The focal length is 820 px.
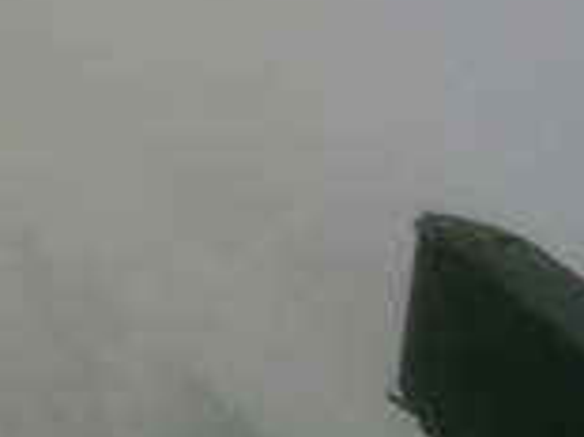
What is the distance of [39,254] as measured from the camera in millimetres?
171

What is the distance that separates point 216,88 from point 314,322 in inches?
2.65

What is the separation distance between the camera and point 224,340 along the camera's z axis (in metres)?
0.168

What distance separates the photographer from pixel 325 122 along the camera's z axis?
20.5cm

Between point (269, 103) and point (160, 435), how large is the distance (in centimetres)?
8.9

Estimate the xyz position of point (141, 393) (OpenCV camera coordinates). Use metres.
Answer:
(-0.029, 0.034, 0.158)

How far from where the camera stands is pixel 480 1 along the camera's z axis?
238 mm

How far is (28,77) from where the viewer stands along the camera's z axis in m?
0.200

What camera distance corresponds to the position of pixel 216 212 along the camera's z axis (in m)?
0.185

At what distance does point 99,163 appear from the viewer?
18.8cm

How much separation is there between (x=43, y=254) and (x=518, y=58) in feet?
0.433

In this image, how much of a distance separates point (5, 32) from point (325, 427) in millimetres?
130

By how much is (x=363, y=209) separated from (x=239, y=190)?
28 mm

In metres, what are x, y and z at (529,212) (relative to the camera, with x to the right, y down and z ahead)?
(0.051, -0.001, 0.200)

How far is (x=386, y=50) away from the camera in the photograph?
0.730 ft

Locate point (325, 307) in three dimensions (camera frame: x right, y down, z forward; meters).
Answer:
(0.006, 0.018, 0.176)

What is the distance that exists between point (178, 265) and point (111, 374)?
0.095ft

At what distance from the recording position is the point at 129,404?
156 millimetres
